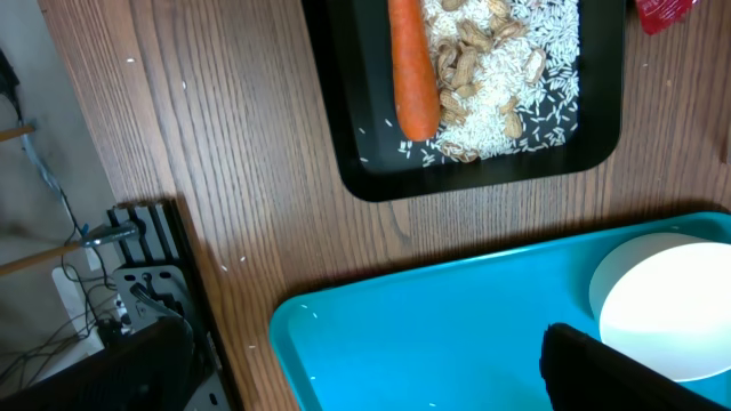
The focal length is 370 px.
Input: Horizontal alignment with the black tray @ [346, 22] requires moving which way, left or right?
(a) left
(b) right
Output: (a)
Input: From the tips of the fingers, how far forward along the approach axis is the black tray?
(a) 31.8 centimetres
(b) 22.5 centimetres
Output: (b)
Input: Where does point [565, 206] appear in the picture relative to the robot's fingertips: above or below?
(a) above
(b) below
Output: (a)
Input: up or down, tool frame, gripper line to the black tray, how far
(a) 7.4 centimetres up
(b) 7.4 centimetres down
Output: (a)
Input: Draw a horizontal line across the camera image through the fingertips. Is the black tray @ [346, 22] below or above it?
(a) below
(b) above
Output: (b)
